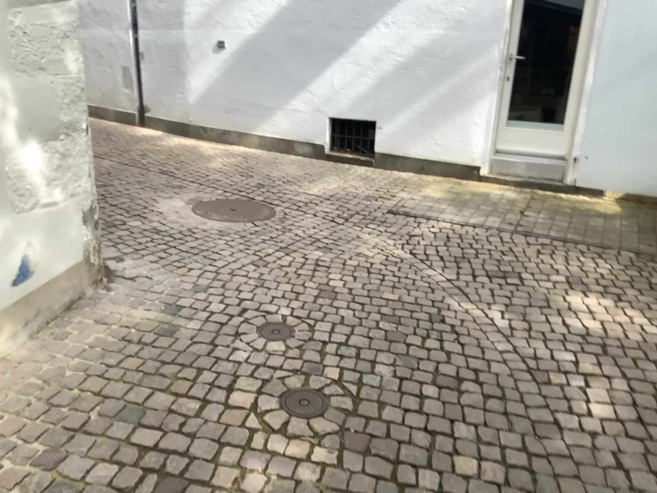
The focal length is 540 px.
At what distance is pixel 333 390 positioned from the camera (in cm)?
237

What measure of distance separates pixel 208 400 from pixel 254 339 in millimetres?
538

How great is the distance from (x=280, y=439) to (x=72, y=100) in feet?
6.27

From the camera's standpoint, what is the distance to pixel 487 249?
4238mm

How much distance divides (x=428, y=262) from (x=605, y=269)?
1.26 metres

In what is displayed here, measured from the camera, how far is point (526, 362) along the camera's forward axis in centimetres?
272

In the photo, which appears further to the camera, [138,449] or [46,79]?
[46,79]

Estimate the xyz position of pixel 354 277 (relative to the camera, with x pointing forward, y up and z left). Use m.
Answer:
(3.63, -0.20, -0.21)

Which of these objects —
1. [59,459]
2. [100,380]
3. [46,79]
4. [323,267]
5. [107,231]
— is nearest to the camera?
[59,459]

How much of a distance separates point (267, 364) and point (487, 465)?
1046mm

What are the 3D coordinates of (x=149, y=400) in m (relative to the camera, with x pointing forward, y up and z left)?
(2.22, -0.63, 0.71)

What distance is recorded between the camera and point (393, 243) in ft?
14.1

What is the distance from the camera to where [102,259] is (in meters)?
3.47

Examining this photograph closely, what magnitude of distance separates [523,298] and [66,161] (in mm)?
2752

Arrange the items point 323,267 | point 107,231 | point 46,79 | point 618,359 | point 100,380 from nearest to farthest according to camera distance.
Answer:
point 100,380 < point 46,79 < point 618,359 < point 323,267 < point 107,231

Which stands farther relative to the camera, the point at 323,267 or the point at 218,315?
the point at 323,267

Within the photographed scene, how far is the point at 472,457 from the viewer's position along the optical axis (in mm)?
2043

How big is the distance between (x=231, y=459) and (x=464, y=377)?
118 cm

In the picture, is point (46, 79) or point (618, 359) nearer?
point (46, 79)

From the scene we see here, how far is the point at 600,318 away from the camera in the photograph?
3195 mm

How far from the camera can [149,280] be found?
3305mm

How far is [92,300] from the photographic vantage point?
9.80 ft

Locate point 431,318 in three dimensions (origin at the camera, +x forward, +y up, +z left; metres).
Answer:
(3.13, -0.41, -0.62)
